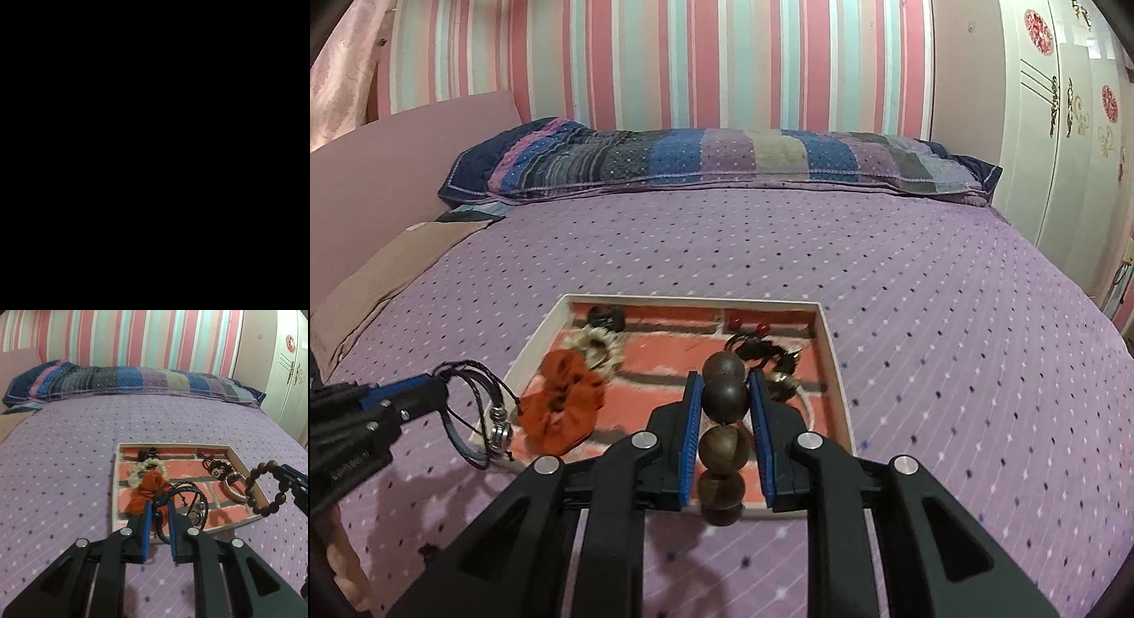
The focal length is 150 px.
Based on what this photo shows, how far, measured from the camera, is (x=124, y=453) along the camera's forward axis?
14.72 inches

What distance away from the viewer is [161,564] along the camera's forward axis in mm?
187

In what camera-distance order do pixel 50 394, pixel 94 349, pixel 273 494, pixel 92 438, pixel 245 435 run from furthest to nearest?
pixel 94 349 > pixel 50 394 > pixel 245 435 > pixel 92 438 > pixel 273 494

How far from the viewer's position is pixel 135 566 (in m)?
0.181

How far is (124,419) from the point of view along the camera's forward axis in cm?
54.3

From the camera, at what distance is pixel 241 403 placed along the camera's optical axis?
1.013m

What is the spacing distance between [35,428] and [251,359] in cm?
190.2

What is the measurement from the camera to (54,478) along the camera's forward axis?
0.291 m

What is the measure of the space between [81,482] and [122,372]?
2.794 ft

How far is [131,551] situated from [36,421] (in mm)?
761

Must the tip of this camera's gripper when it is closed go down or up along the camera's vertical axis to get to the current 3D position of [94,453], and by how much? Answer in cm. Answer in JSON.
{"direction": "up", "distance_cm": 6.6}

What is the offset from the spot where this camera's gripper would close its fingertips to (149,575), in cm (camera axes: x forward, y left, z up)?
(4.1, 1.2, -13.0)

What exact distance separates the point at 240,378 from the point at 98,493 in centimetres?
180.1

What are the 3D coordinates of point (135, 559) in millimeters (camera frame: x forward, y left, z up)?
(61, 10, -47)

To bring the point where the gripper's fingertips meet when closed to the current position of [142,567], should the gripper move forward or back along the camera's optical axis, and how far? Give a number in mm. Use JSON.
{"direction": "forward", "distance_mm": 52}

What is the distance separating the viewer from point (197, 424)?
1.870 feet

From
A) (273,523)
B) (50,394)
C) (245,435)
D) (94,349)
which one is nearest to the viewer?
(273,523)

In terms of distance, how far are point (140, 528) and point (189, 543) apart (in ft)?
0.096

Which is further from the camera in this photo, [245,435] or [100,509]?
[245,435]

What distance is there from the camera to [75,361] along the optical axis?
3.534 ft

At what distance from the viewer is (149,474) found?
0.257 m

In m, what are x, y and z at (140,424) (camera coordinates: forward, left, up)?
(0.512, 0.050, 0.142)

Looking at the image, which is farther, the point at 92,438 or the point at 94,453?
the point at 92,438

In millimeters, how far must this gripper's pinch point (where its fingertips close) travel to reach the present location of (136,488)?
172

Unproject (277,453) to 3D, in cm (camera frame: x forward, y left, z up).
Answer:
(48.5, -55.4, 4.8)

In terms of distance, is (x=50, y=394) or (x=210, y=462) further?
(x=50, y=394)

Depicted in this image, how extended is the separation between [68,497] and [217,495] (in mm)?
325
